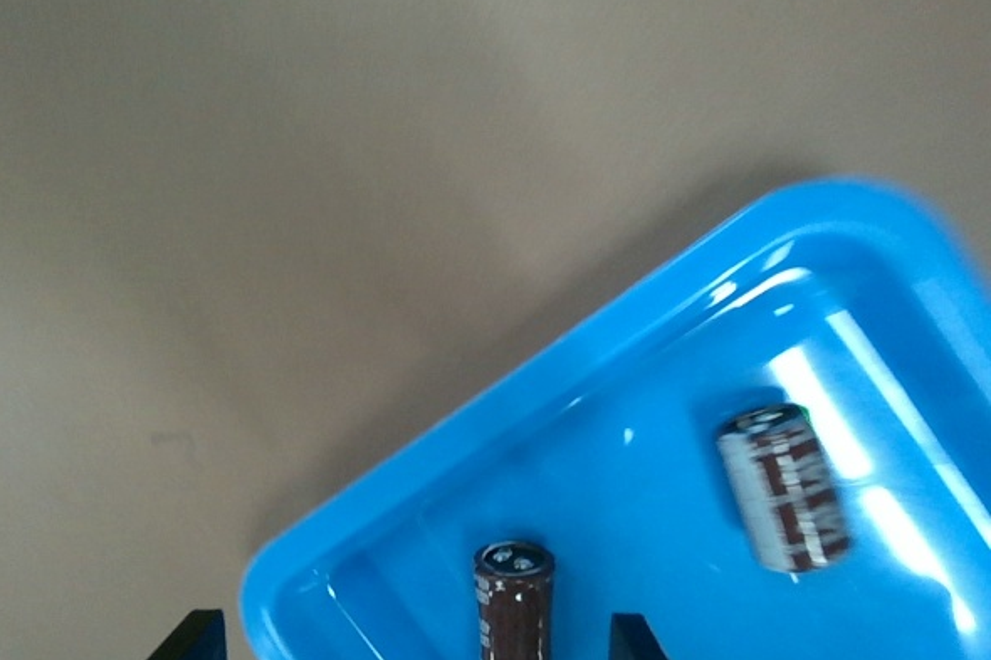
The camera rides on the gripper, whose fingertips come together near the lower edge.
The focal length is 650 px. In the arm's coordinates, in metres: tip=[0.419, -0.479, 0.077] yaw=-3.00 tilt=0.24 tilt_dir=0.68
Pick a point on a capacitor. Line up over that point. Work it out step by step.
Capacitor: pixel (514, 570)
Spot straight below the gripper: (478, 519)
Error right in the image: about 0.016 m
Error up in the image: about -0.007 m
Image right, in the arm's axes = (cos(yaw), sin(yaw)) = (cos(-3.00), sin(-3.00)) = (-0.990, -0.141)
Image up, in the arm's axes = (-sin(yaw), cos(yaw)) = (0.141, -0.990)
Move = error right * image right + error up * image up = 0.016 * (-0.990, -0.141) + (-0.007) * (0.141, -0.990) = (-0.017, 0.005) m
Target = tip + move = (0.419, -0.479) + (-0.017, 0.005) = (0.402, -0.474) m
Distance to move = sqrt((-0.017)^2 + 0.005^2) = 0.018 m
Lined up already (within 0.02 m)? 0.018 < 0.02, so yes
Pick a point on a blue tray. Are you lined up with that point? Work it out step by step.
Blue tray: pixel (832, 301)
Spot straight below the gripper: (478, 519)
Error right in the image: about 0.114 m
Error up in the image: about 0.082 m
Image right, in the arm's axes = (cos(yaw), sin(yaw)) = (cos(-3.00), sin(-3.00)) = (-0.990, -0.141)
Image up, in the arm's axes = (-sin(yaw), cos(yaw)) = (0.141, -0.990)
Move = error right * image right + error up * image up = 0.114 * (-0.990, -0.141) + 0.082 * (0.141, -0.990) = (-0.101, -0.097) m
Target = tip + move = (0.419, -0.479) + (-0.101, -0.097) = (0.318, -0.576) m
Distance to move = sqrt((-0.101)^2 + (-0.097)^2) = 0.140 m
Lined up (within 0.02 m)? 0.140 >= 0.02, so no
